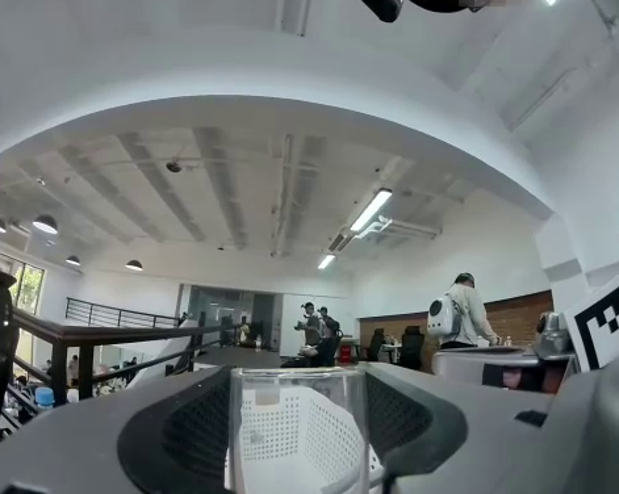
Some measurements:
Looking at this photo, what's the depth of the point at x=218, y=108? Roughly is fine.
3 feet

Looking at this photo, what's the depth of the point at x=322, y=153? Roughly is fine.
9 feet

Check which of the point at x=397, y=221 and the point at x=431, y=222 is farther from the camera.
the point at x=431, y=222

Estimate the distance between the camera and the point at x=254, y=170. Roughly is fine.
11 feet

Distance from camera: which is greater, the point at x=206, y=192 or the point at x=427, y=309?
the point at x=206, y=192

Based on this photo, what's the distance between the point at x=322, y=153 and the point at x=397, y=221? Roughly is fine.
5 feet

